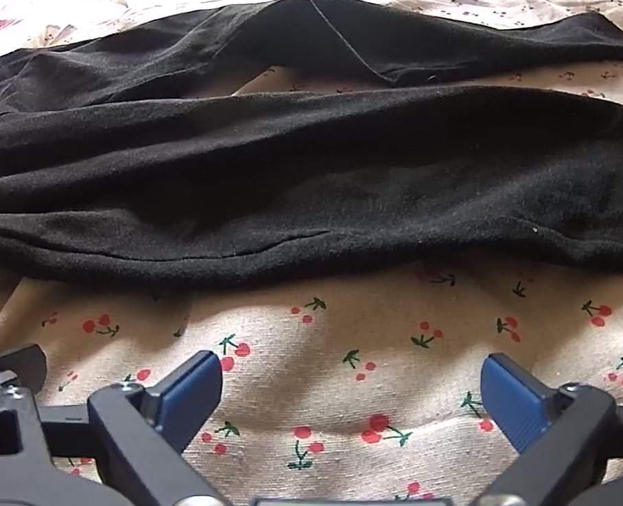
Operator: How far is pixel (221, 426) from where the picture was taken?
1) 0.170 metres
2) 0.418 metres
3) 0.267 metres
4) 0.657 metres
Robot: 1
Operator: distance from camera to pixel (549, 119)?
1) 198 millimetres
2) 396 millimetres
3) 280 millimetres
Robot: 3
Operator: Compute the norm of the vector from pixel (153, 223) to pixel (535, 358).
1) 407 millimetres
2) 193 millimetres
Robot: 2
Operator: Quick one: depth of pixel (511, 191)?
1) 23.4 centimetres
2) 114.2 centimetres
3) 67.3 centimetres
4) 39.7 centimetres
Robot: 1
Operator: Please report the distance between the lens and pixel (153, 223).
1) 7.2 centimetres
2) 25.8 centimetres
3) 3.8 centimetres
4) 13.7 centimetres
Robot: 2
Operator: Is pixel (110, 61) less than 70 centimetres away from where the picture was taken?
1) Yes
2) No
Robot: 1
